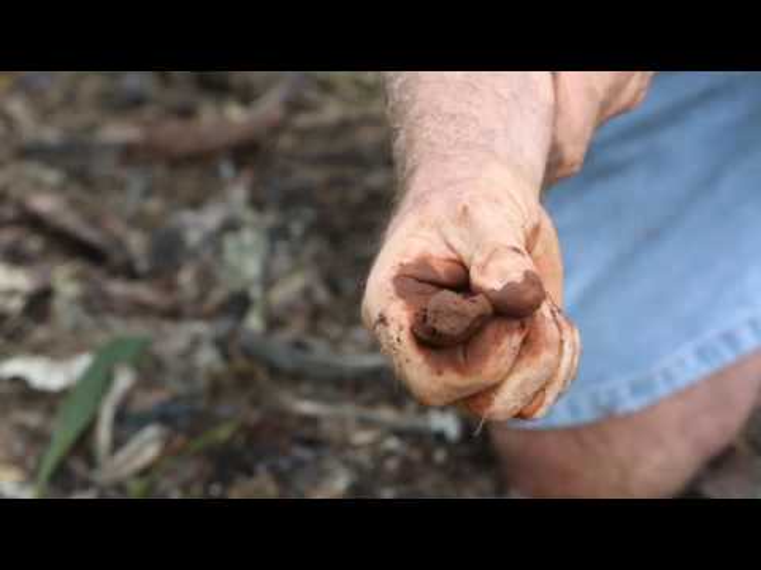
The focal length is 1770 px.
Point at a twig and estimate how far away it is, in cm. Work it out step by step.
Pixel: (308, 358)
Edges: (238, 347), (386, 369)
Span in pixels = sqrt((386 - 238)^2 + (369 - 347)^2) = 150 px
Physical span ≈ 11.2 cm
Distance from the camera = focal length * physical span / span in pixels = 1770 * 11.2 / 150 = 132.2 cm
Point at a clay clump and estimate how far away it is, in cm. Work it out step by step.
Pixel: (451, 319)
Edges: (413, 331), (490, 304)
Span in pixels = sqrt((490 - 413)^2 + (331 - 304)^2) = 82 px
Physical span ≈ 3.7 cm
Distance from the camera = focal length * physical span / span in pixels = 1770 * 3.7 / 82 = 79.9 cm
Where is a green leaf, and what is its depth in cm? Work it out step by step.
Pixel: (86, 402)
Edges: (37, 493), (127, 338)
Span in pixels = sqrt((127 - 37)^2 + (493 - 338)^2) = 179 px
Physical span ≈ 12.5 cm
Distance from the camera = focal length * physical span / span in pixels = 1770 * 12.5 / 179 = 123.6 cm
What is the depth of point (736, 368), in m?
1.271
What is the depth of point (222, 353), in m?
1.337
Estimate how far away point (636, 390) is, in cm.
127.3
